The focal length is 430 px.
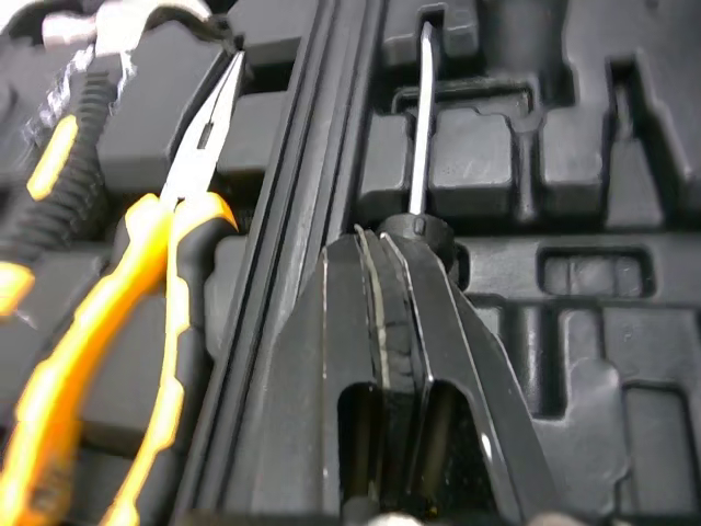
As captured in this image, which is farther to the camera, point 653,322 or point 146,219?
point 146,219

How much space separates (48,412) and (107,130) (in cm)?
10.2

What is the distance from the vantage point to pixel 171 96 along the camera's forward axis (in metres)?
0.157

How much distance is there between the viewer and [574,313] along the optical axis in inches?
3.79

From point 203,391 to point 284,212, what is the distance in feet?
0.165

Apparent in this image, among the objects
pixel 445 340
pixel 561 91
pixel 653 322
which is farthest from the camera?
pixel 561 91

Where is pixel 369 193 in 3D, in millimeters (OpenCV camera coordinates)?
(5, -19, 119)

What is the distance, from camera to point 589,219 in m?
0.107

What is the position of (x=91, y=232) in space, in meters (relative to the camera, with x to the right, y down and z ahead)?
(-0.094, -0.011, 0.154)

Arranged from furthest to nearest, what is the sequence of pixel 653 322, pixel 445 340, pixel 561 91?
pixel 561 91 > pixel 653 322 > pixel 445 340

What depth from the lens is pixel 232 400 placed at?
9.7 centimetres

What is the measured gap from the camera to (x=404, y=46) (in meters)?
0.141

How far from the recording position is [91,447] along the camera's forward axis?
4.38 inches

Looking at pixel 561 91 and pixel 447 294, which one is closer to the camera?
pixel 447 294

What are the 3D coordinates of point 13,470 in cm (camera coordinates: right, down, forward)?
(-7.7, 4.7, 9.7)

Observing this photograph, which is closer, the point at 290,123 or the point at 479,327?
the point at 479,327

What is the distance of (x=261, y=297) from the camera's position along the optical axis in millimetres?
107

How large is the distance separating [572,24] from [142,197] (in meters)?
0.148

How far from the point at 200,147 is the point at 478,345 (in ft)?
0.390

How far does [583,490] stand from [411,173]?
0.270 feet

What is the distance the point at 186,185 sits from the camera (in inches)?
5.32

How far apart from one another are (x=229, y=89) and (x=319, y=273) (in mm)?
110

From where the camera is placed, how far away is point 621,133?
115mm
